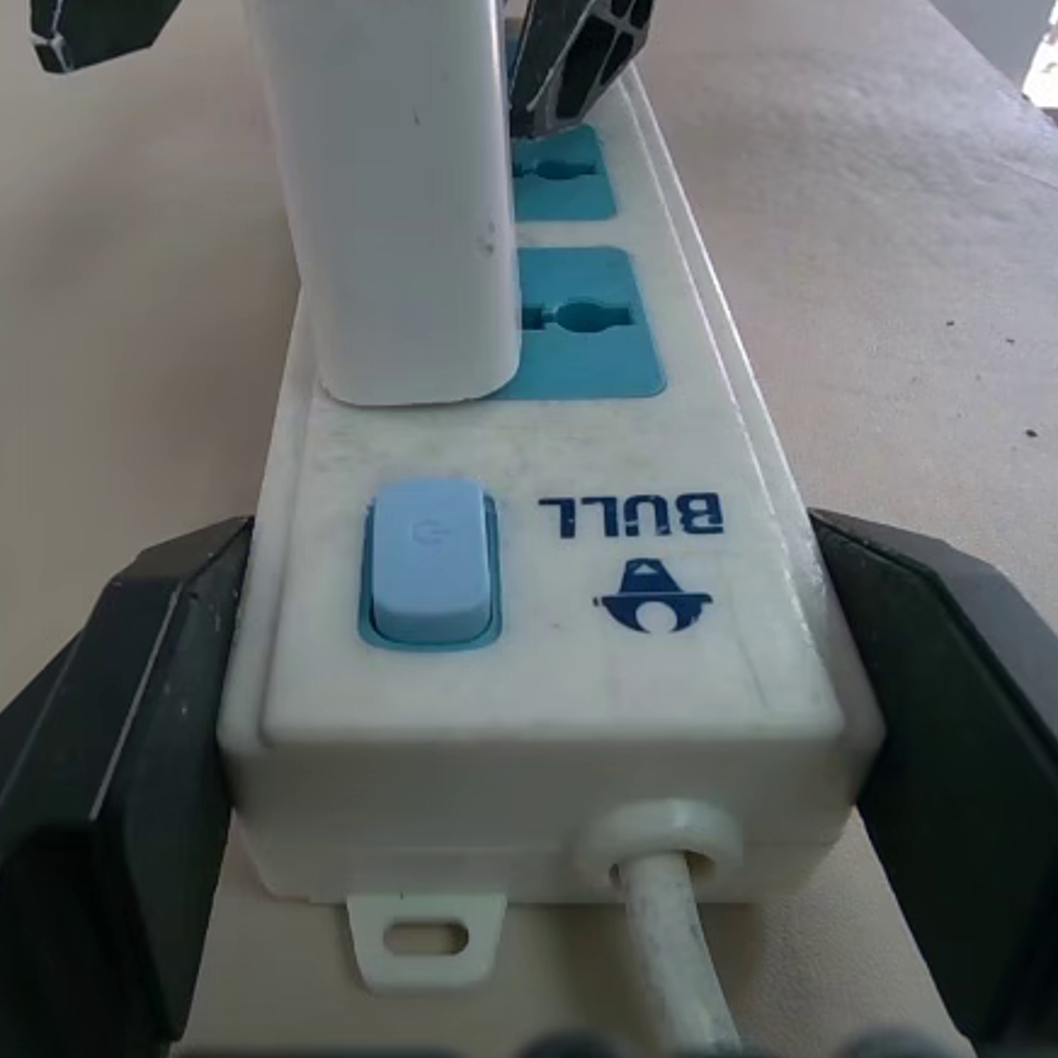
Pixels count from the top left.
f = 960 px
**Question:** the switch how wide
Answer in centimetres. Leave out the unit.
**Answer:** 1

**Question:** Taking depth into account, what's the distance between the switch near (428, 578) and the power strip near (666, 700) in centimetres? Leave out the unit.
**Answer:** 2

